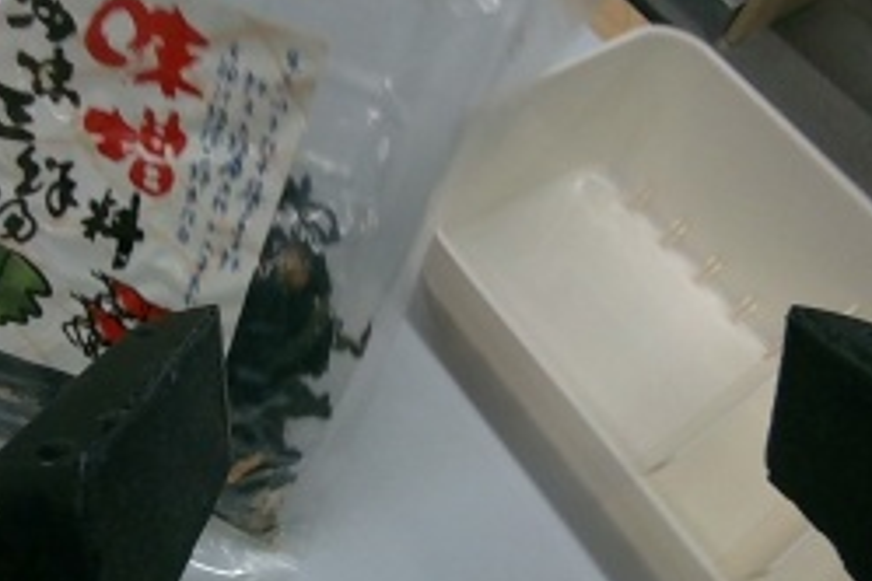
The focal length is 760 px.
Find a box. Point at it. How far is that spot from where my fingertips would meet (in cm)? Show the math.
Where the fingertips would meet: pixel (496, 344), depth ≈ 11.2 cm
Box: pixel (646, 215), depth ≈ 38.6 cm
Forward = object depth − fingertip depth = 38.6 − 11.2 = 27.4 cm
Right of the fingertips ≈ 9.8 cm
Down from the fingertips ≈ -5.0 cm
Distance = √(forward² + right² + down²) = √(27.4² + 9.8² + (-5.0)²) = 29.5 cm
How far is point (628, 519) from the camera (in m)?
0.29
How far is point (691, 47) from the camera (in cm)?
32.8
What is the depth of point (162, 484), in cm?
7.6
